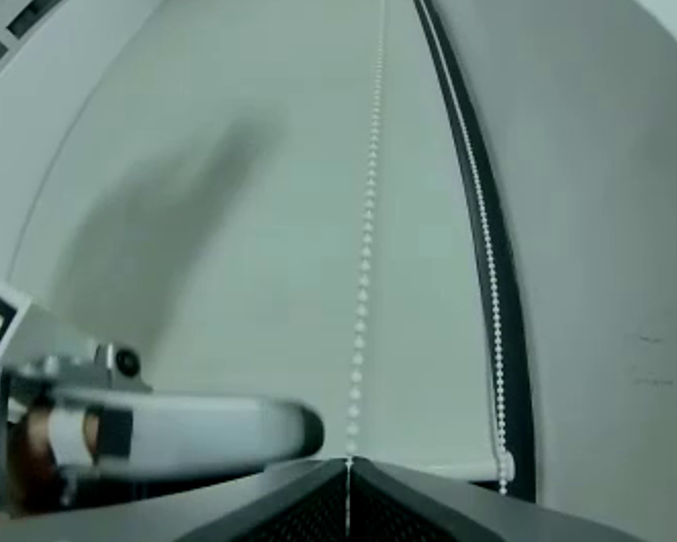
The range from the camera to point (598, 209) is 13.3 cm.
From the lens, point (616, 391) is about 11.4 cm away.
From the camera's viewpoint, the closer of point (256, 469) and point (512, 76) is point (256, 469).
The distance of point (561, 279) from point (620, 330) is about 7.1 cm.
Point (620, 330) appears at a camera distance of 11.5 cm.
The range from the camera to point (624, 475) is 9.5 cm.
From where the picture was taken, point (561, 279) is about 18.1 cm away.
